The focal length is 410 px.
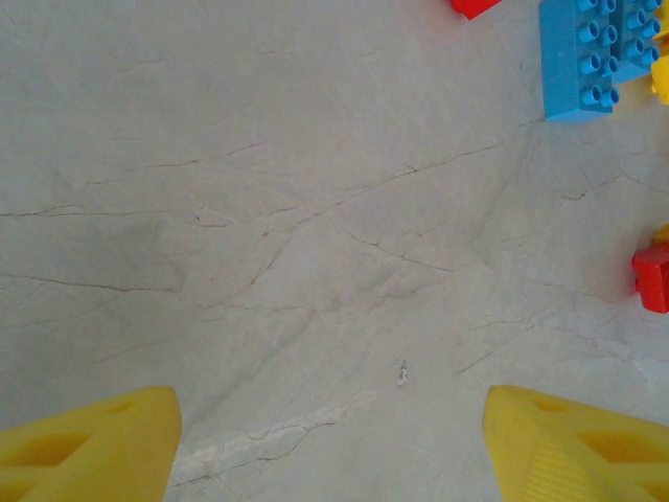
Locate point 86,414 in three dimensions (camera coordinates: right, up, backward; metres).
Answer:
(-0.045, -0.030, -0.075)

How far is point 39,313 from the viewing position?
0.399 feet

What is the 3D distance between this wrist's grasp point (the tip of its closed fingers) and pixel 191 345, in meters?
0.069

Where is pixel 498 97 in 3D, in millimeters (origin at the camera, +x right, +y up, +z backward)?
(87, 79, -210)

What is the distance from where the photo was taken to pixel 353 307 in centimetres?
17.1

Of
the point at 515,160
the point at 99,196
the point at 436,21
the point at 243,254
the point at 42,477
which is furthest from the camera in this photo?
the point at 515,160

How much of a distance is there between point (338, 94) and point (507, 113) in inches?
3.96

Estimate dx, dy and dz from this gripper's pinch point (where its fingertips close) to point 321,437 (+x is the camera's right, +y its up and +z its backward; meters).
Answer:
(-0.004, -0.040, -0.072)

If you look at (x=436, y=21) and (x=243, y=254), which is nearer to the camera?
(x=243, y=254)

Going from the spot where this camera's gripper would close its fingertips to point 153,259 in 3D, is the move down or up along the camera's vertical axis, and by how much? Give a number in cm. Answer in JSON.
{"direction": "up", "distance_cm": 3.3}

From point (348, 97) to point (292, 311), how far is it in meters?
0.090

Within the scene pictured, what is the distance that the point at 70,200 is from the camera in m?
0.125

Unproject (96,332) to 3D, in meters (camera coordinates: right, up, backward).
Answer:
(-0.073, -0.025, -0.129)

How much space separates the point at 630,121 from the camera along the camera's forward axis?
0.870 ft

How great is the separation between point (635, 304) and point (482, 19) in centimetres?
20.8

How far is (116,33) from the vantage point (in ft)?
0.428

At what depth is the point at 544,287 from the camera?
227 millimetres

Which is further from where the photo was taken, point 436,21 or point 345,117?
point 436,21

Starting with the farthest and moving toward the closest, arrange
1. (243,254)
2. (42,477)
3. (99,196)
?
(243,254)
(99,196)
(42,477)

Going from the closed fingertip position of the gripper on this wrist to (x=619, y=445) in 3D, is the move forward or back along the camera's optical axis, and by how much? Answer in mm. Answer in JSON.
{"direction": "back", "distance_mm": 23}

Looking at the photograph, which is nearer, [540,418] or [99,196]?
[540,418]

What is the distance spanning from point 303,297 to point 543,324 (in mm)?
147

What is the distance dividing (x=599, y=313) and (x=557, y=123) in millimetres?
118

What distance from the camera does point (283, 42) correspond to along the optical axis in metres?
0.156

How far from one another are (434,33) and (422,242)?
3.83 inches

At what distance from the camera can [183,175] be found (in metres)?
0.140

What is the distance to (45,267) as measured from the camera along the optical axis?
0.122 metres
